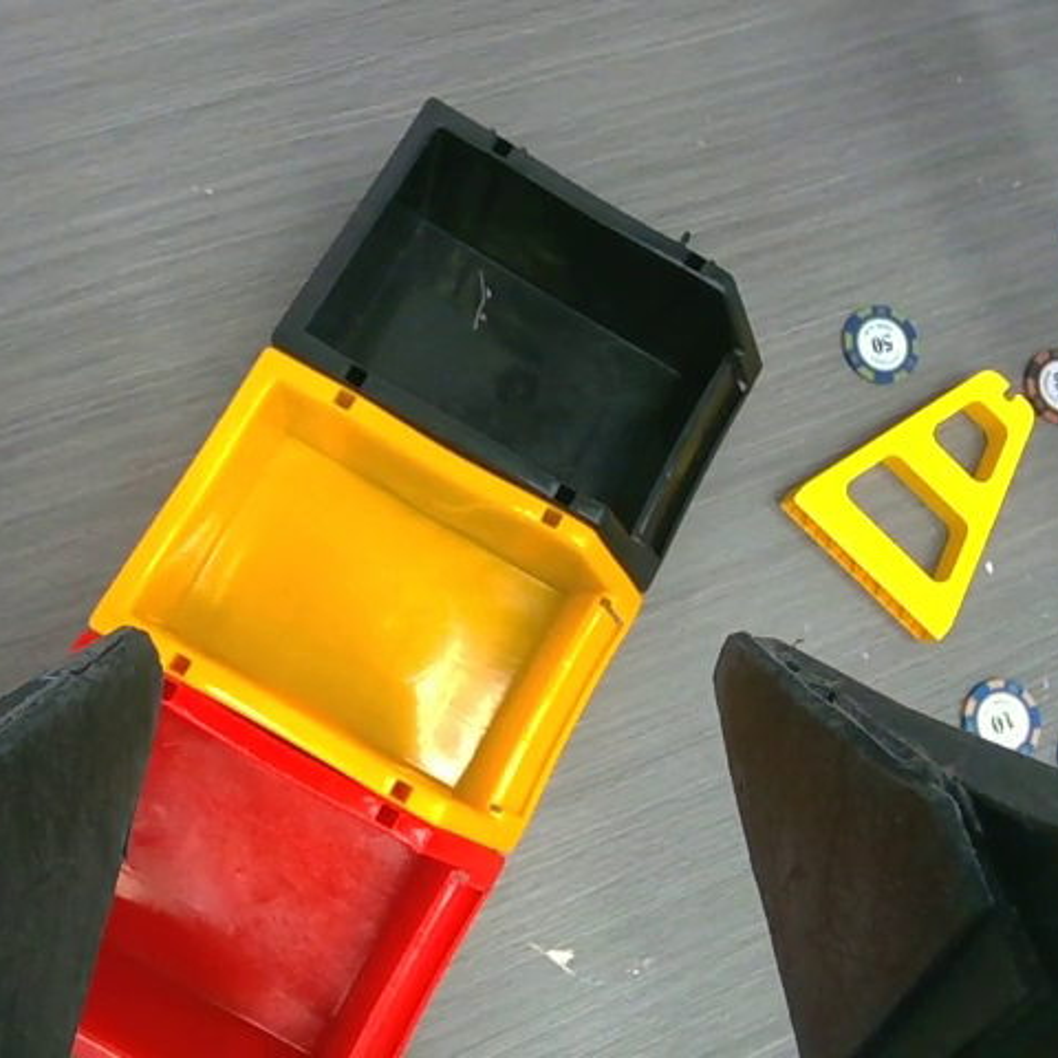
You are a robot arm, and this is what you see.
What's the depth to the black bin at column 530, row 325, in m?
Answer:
0.445
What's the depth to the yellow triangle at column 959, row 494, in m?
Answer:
0.451
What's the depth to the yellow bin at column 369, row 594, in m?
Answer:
0.416
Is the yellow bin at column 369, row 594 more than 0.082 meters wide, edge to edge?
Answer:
Yep
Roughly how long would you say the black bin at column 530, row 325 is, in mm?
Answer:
181
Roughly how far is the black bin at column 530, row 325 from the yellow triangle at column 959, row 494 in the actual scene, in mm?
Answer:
220
